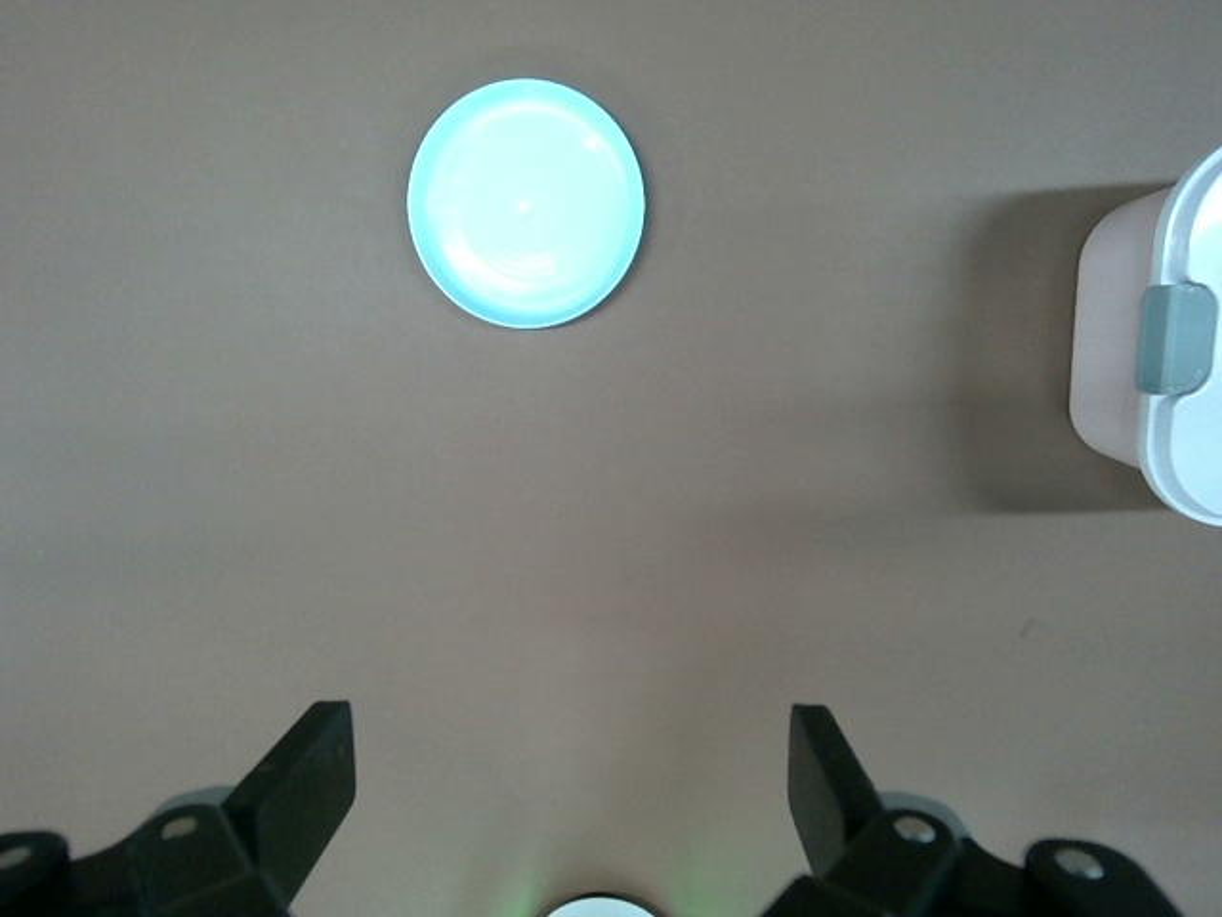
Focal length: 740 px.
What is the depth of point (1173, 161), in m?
0.56
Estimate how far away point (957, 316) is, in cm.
58.8
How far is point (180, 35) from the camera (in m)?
0.58
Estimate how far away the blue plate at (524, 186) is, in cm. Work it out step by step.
Real size ≈ 18.5 cm
Opposite edges: (440, 117), (611, 289)
Size in pixels = sqrt((611 - 440)^2 + (289 - 117)^2) = 243 px
Depth = focal length * real size / size in pixels = 740 * 18.5 / 243 = 56.3 cm
